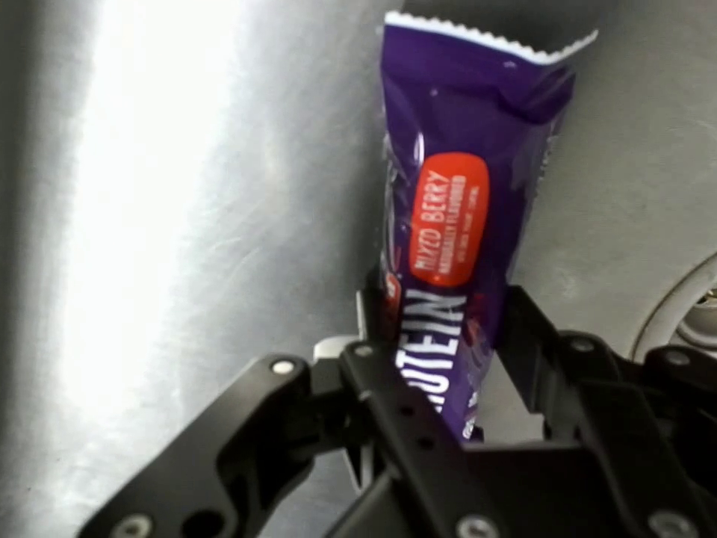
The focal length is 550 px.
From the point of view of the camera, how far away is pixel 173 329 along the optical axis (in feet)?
0.55

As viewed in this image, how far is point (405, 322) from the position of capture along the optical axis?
0.15 metres

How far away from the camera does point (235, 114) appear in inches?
5.43

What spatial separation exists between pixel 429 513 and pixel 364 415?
0.117 feet

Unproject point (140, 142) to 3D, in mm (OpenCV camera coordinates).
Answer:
(-55, -32, 137)

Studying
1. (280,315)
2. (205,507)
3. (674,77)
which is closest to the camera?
(205,507)

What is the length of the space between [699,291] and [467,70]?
12.0 cm

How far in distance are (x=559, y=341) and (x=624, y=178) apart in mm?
57

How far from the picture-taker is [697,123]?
0.495 ft

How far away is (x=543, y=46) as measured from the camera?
5.47 inches

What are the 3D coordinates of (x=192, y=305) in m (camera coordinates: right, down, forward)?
(-0.051, 0.011, 0.165)

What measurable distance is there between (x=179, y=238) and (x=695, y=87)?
0.14 m

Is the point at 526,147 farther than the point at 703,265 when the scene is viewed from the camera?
No

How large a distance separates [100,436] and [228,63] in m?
0.13

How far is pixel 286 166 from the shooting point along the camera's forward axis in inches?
5.77

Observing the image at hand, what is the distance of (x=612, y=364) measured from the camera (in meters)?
0.12

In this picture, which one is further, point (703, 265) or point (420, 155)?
point (703, 265)

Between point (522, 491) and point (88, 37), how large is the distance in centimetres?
12.7

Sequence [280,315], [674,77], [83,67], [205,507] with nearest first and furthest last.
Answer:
[205,507] < [83,67] < [674,77] < [280,315]

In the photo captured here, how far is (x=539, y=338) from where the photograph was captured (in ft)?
0.45

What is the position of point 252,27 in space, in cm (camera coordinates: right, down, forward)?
(-2.5, -5.7, 12.7)

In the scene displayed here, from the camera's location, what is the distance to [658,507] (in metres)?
0.07
